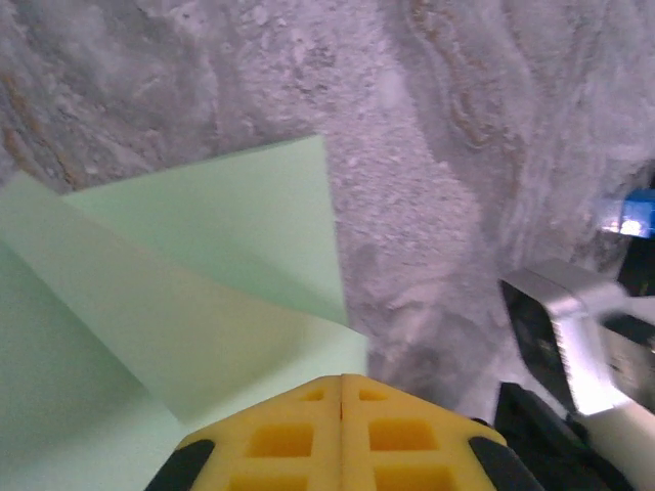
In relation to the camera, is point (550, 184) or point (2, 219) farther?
point (550, 184)

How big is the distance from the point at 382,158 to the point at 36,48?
9.0 cm

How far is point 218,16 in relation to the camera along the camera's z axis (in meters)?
0.087

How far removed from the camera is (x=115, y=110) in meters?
0.077

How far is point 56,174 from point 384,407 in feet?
0.242

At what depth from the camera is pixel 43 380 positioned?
74 millimetres

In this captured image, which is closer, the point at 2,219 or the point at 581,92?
the point at 2,219

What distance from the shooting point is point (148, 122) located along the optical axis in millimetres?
82

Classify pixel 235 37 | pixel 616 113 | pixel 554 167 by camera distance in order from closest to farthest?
pixel 235 37 < pixel 554 167 < pixel 616 113

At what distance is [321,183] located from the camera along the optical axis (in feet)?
0.376

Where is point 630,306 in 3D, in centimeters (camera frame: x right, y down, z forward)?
(8.4, 1.7, 11.2)

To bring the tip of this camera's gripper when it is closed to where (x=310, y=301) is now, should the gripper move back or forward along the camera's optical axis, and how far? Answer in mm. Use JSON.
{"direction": "forward", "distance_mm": 23}

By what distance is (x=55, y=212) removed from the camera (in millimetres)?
69

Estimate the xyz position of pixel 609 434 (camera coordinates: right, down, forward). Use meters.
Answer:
(0.090, 0.061, 0.129)

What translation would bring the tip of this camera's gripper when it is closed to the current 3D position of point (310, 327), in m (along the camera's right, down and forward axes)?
(-0.007, -0.012, 0.020)

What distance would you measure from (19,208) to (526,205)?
0.206 meters

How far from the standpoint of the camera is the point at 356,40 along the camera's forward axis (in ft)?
0.370

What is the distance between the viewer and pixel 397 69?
0.125 metres

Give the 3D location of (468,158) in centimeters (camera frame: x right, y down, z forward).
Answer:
(5.5, -3.5, 16.1)

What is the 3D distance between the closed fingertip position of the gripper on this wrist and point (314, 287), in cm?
3.3

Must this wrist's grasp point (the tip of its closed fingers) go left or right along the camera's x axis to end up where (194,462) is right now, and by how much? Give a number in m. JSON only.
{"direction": "left", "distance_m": 0.021}

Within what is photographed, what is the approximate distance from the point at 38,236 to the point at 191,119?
3.8 centimetres

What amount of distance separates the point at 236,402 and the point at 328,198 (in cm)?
6.0

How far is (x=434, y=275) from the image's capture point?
16.2cm

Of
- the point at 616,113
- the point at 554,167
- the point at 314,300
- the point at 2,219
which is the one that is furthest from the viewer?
the point at 616,113

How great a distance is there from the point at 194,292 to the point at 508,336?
0.191 meters

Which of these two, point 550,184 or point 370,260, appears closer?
point 370,260
